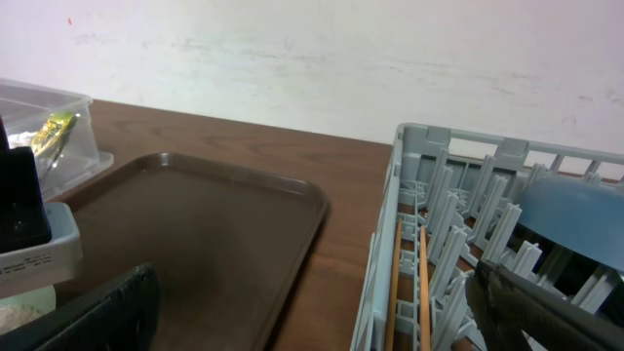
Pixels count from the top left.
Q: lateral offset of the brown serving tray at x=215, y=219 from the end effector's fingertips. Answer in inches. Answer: About 4.5 in left.
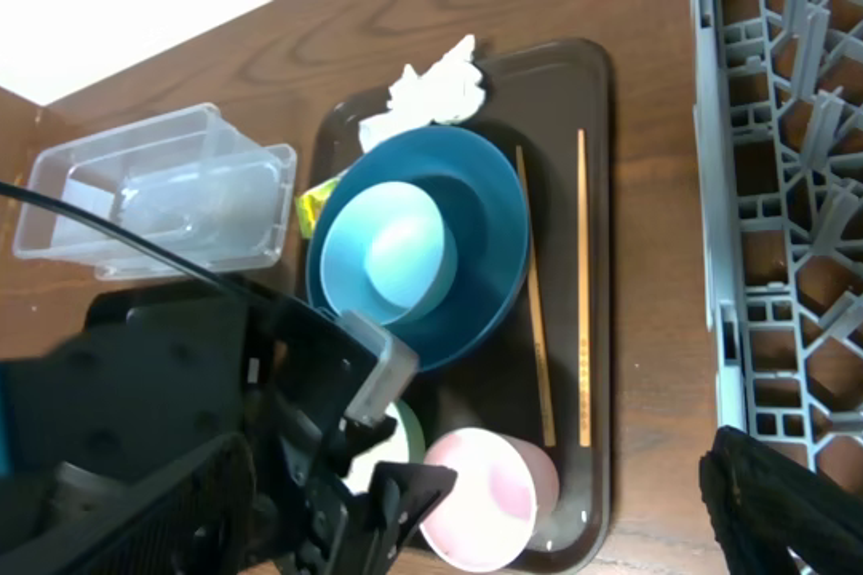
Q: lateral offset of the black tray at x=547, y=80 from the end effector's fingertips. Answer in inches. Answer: About 2.5 in right.
